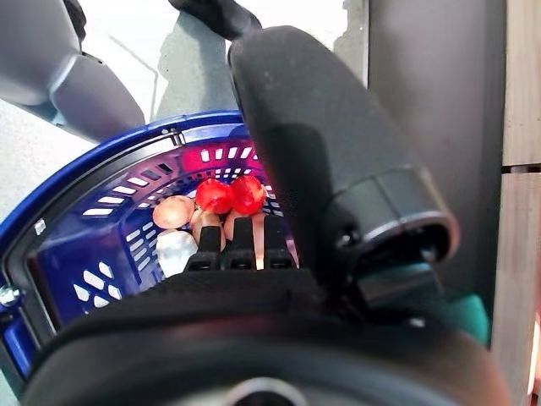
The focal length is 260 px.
**How far is the blue basket seen at (94, 182) from where the picture was taken? A rough figure will do.**
about 18 centimeters

**closest to cam between the spot at pixel (531, 22) and the spot at pixel (471, 265)?**
the spot at pixel (531, 22)

**Distance from the spot at pixel (24, 219) to the blue basket seen at (94, 182)? A rough figure will do.**
about 5 centimeters

**how about the spot at pixel (526, 201), is it farther than 9 centimeters from the camera
Answer yes or no.**
yes

**what is distance of the spot at pixel (407, 48) to the camera
A rough figure will do.**
about 39 centimeters

**distance from camera to the spot at pixel (24, 219)? A rough figure will do.**
about 16 centimeters

